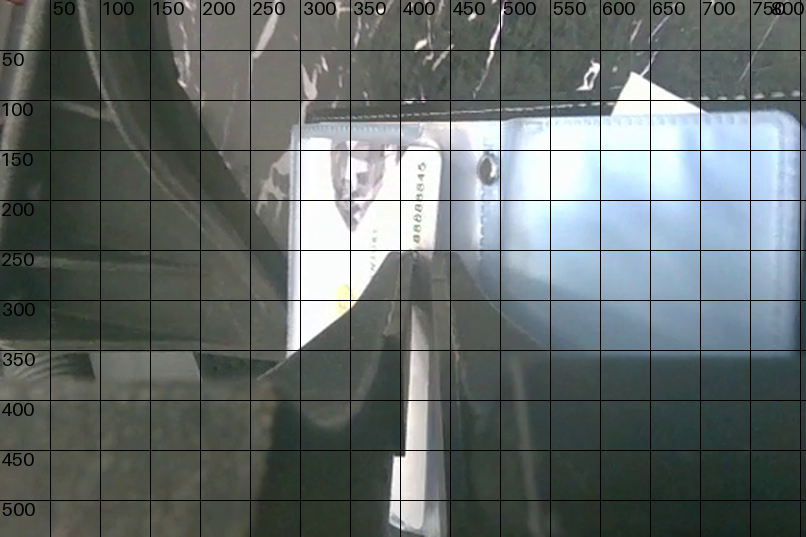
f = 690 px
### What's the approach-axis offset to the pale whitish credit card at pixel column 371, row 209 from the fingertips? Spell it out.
Two centimetres

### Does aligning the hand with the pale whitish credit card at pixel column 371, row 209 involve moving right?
No

